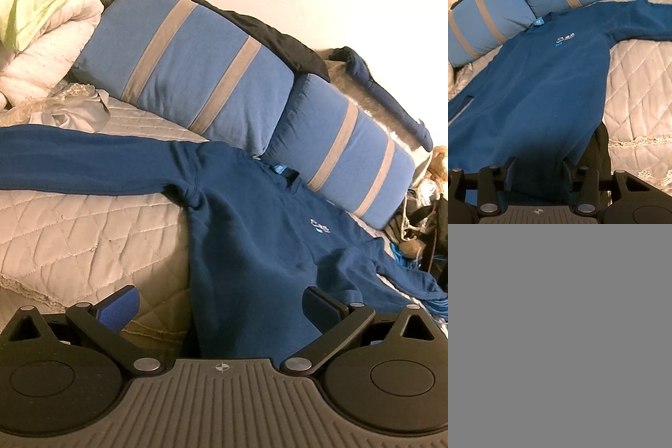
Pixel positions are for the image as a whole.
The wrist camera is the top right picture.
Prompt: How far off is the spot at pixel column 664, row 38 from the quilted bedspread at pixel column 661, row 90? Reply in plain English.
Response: Roughly 12.7 cm in a straight line.

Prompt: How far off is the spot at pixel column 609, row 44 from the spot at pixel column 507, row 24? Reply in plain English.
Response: Roughly 51.2 cm in a straight line.

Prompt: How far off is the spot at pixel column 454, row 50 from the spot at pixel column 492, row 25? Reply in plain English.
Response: Roughly 29.1 cm in a straight line.

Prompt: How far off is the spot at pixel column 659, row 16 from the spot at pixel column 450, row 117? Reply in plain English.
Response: Roughly 79.6 cm in a straight line.

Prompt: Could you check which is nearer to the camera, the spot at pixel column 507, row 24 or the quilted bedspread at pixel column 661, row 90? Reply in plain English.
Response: Going with the quilted bedspread at pixel column 661, row 90.

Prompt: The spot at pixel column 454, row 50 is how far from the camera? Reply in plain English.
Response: Maybe 73.1 cm.

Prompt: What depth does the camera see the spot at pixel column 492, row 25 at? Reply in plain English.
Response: Approximately 63.8 cm.

